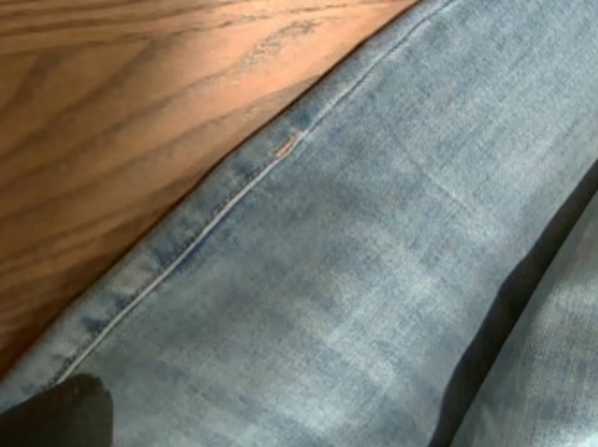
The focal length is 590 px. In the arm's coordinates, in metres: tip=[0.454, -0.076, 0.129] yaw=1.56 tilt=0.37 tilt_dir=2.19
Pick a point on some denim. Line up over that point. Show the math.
Denim: pixel (503, 243)
Spot straight below the gripper: (275, 209)
Gap right in the picture ≈ 0.097 m
Gap up in the picture ≈ -0.022 m
Picture right, in the arm's axes = (cos(yaw), sin(yaw)) = (cos(1.56), sin(1.56)) = (0.011, 1.000)
Picture up, in the arm's axes = (-sin(yaw), cos(yaw)) = (-1.000, 0.011)
Move = gap right × picture right + gap up × picture up = 0.097 × (0.011, 1.000) + (-0.022) × (-1.000, 0.011) = (0.023, 0.097) m
Target = tip + move = (0.454, -0.076) + (0.023, 0.097) = (0.477, 0.021) m
Distance to move = √(0.023² + 0.097²) = 0.100 m
Already lined up (within 0.02 m)? 0.100 ≥ 0.02, so no
